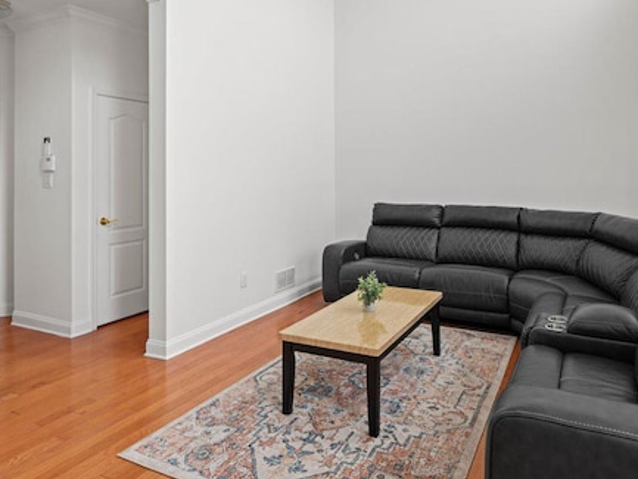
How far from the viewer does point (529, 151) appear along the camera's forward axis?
4.68m

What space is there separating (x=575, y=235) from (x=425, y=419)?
8.15 ft

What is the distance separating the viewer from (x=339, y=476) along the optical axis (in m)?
2.05

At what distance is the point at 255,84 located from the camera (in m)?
4.41

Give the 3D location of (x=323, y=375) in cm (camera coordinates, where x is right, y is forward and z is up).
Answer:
(4, 307, -86)

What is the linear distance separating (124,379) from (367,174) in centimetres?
344

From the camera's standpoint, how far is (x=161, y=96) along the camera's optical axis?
11.5 ft

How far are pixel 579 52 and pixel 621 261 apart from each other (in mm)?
2285

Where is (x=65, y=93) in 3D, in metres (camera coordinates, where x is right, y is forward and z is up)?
(-2.05, 4.19, 1.19)

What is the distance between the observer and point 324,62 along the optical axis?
5.57 meters

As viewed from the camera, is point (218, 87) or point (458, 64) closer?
point (218, 87)

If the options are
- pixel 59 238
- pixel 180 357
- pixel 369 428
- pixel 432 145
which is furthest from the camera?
pixel 432 145

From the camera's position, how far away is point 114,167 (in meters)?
4.53

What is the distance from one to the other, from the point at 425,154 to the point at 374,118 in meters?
0.75

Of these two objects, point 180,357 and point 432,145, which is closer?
point 180,357

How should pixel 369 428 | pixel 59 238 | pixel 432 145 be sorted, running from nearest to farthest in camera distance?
pixel 369 428 < pixel 59 238 < pixel 432 145

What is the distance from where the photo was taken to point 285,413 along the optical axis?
8.48 ft

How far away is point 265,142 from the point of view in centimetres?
458

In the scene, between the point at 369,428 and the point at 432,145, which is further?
the point at 432,145

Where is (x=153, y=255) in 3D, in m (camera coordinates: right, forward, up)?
(-1.18, 3.63, -0.12)

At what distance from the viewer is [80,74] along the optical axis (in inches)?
165

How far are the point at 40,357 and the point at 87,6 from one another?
2.74m

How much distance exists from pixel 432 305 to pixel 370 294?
1.63ft
